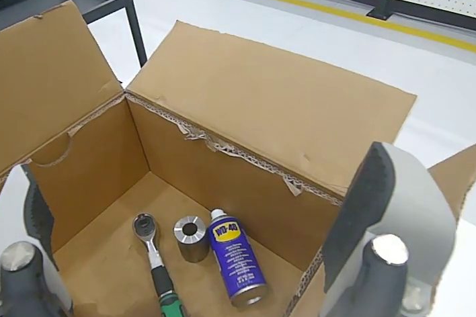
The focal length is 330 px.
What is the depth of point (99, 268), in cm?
40.9
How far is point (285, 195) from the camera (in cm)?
31.6
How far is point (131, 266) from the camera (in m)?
0.41
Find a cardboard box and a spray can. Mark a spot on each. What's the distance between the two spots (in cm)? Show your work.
Cardboard box: pixel (250, 129), depth ≈ 32.2 cm
Spray can: pixel (238, 264), depth ≈ 34.8 cm
Difference in the image plane ≈ 14.2 cm
Depth difference = 34.8 − 32.2 = 2.6 cm
Total distance = √(difference in the image plane² + depth difference²) = √(14.2² + 2.6²) = 14.4 cm
